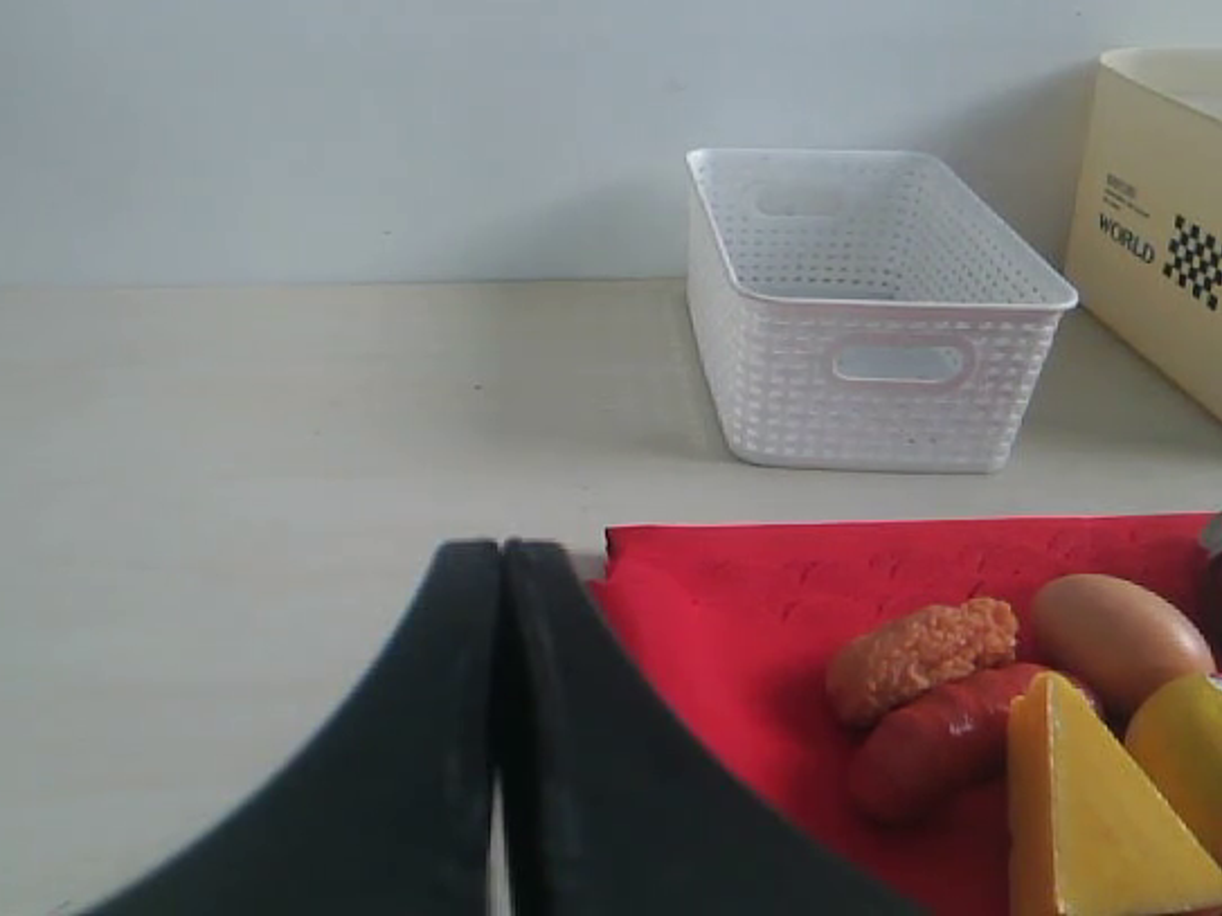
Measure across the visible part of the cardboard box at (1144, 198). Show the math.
Actual span ≈ 18.8 cm
Endpoints: (1144, 50), (1144, 354)
Span in the image = 354 - 50 = 304 px
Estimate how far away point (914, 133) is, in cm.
68.8
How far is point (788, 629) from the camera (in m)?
0.416
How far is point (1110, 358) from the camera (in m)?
0.631
